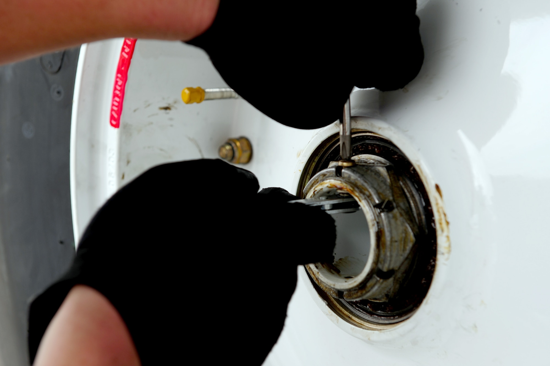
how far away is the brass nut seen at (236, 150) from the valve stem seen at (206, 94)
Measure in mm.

44

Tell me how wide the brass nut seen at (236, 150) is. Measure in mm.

16

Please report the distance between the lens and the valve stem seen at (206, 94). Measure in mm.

316

